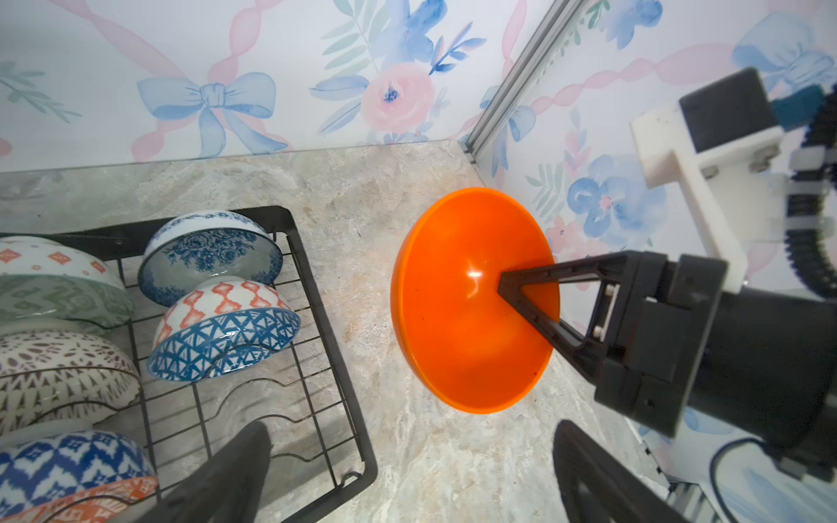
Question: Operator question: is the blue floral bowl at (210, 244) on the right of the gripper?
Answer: no

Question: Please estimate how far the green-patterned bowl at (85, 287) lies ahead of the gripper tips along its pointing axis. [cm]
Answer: 13.7

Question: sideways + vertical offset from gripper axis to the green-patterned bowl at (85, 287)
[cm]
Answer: left: 24.9; down: 2.5

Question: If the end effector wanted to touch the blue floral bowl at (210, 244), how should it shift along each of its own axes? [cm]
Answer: left: 21.5; down: 3.2; forward: 23.7

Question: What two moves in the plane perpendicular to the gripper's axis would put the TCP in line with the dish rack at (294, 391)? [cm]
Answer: left: 12.8; down: 17.2

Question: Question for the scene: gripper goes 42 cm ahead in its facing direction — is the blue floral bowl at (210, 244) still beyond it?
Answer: no

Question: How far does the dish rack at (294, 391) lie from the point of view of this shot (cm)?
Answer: 32.6

